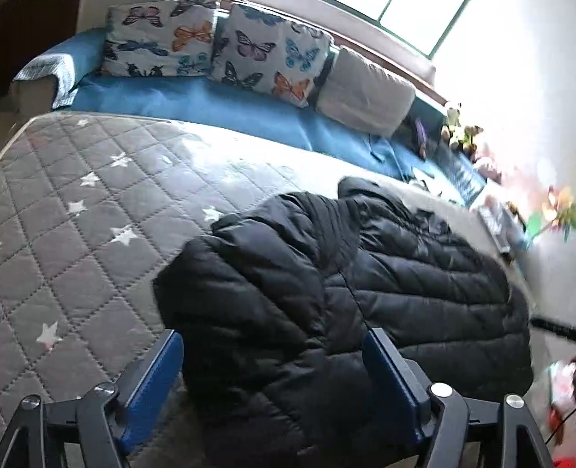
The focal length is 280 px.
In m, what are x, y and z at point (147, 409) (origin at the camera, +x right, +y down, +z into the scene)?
(-0.043, 0.054, 0.068)

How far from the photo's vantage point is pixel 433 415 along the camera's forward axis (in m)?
0.062

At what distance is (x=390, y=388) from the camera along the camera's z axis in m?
0.080

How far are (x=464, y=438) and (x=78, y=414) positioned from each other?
0.330 feet

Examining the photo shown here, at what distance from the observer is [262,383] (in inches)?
6.30

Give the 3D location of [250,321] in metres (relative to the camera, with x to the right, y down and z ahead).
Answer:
(-0.023, 0.054, 0.170)

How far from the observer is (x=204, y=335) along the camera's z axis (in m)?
0.165

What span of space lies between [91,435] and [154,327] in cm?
20.2

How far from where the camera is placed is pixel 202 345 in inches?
6.45

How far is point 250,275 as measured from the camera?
188 mm

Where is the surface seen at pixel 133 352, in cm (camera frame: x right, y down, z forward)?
(-13.4, 10.2, 20.5)

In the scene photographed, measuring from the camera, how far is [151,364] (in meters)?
0.082

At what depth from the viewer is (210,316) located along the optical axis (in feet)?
0.553

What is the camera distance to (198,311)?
0.557 feet

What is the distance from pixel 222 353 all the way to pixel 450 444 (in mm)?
143
